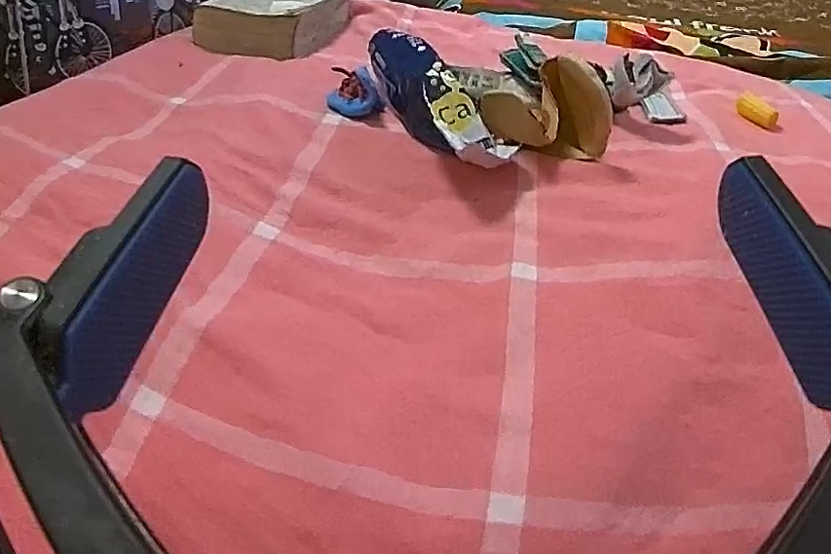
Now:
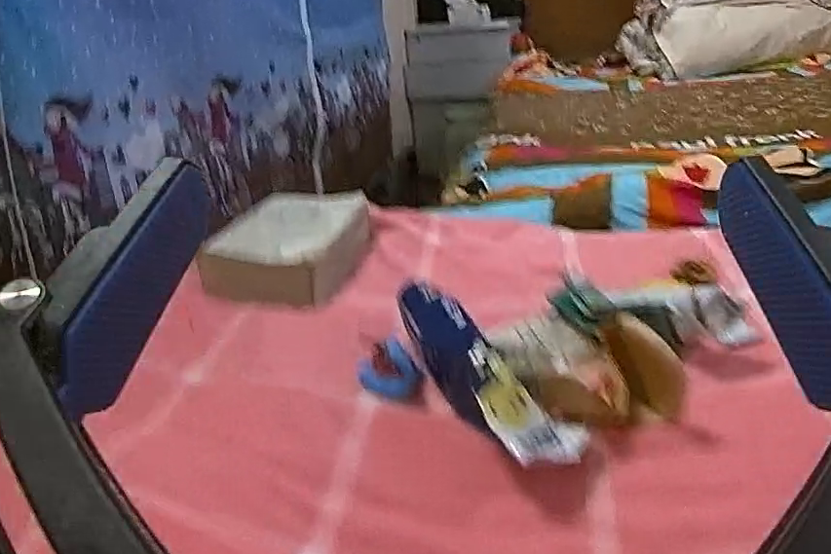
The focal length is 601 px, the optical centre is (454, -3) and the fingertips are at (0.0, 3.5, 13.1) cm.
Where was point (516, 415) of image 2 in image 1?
[460, 121]
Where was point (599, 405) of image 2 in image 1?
[532, 123]
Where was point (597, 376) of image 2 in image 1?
[534, 103]
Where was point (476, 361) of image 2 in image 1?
[433, 78]
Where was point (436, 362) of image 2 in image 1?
[397, 88]
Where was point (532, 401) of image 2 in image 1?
[476, 113]
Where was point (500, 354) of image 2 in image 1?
[454, 73]
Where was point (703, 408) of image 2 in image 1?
[625, 155]
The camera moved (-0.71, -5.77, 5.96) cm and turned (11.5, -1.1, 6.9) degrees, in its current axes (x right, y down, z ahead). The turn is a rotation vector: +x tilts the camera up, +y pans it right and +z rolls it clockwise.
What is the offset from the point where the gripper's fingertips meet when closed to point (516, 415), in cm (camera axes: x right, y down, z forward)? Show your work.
Match in image 1: (460, 121)
Lens distortion: too large to triangulate
Depth by eye ≈ 19.5 cm
Right of the camera ≈ 2.4 cm
Down from the camera ≈ 16.6 cm
Offset = (right, down, depth) − fingertips = (2.4, 16.6, 19.5) − (0.0, 3.5, 13.1) = (2.4, 13.1, 6.4) cm
Between the fingers? no
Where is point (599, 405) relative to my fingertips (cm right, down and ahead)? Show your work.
Match in image 1: (532, 123)
Lens distortion: too large to triangulate
Depth by eye ≈ 19.8 cm
Right of the camera ≈ 5.9 cm
Down from the camera ≈ 16.7 cm
Offset = (right, down, depth) − fingertips = (5.9, 16.7, 19.8) − (0.0, 3.5, 13.1) = (5.9, 13.2, 6.7) cm
Between the fingers? no
